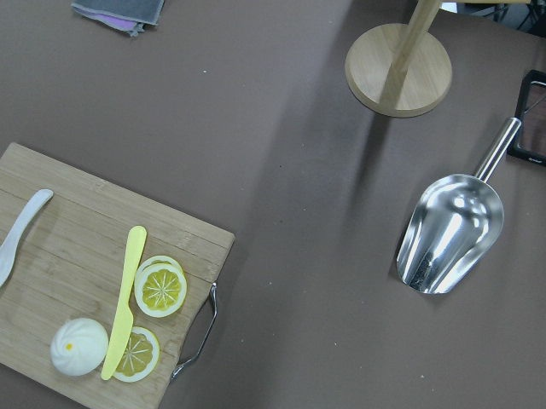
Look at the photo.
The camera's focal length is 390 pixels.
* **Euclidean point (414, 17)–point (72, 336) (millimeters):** 535
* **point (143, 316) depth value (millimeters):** 455
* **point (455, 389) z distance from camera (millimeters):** 444
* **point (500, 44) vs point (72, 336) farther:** point (500, 44)
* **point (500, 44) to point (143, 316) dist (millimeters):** 619
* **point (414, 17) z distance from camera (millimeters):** 476
